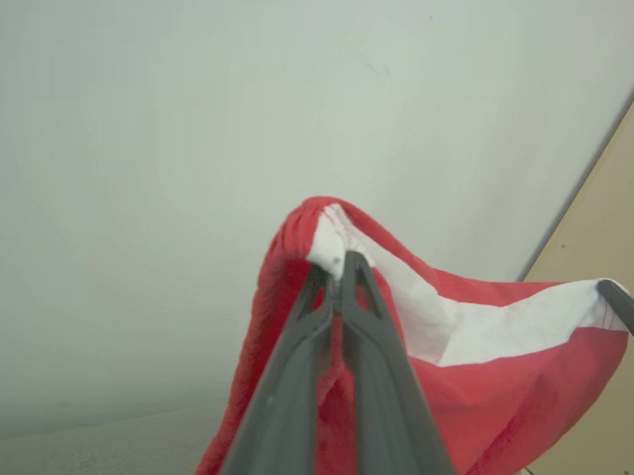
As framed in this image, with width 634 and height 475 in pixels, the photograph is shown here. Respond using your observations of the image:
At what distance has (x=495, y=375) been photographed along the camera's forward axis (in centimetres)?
20.4

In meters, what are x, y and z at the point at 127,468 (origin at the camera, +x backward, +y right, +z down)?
(-0.394, -0.207, 0.253)

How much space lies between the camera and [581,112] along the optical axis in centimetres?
77.7

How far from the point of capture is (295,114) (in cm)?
53.4

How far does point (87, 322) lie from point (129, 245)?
11.6 cm

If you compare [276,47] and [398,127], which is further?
[398,127]

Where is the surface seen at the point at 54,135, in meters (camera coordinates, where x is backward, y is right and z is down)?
(-0.395, -0.274, -0.107)

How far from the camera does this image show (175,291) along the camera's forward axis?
54.6 cm

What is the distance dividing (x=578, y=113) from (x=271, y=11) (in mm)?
700

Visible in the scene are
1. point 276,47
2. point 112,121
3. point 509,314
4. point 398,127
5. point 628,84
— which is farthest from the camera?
point 628,84

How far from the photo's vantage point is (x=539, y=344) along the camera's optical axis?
228 mm

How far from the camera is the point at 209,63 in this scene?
0.45m

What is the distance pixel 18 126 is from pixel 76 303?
21.6cm

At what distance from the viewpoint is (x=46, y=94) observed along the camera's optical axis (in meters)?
0.38

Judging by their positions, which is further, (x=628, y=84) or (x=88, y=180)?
(x=628, y=84)

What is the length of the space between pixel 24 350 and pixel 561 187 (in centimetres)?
110.6

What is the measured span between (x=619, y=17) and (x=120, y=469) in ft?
3.51

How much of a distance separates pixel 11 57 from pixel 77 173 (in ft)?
0.40

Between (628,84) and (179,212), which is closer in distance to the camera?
(179,212)

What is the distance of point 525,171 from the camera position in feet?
2.63

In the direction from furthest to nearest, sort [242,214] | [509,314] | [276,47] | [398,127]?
[398,127] → [242,214] → [276,47] → [509,314]

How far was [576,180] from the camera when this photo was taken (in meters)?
0.91

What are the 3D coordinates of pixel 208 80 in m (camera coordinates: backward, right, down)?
(-0.457, -0.130, -0.189)
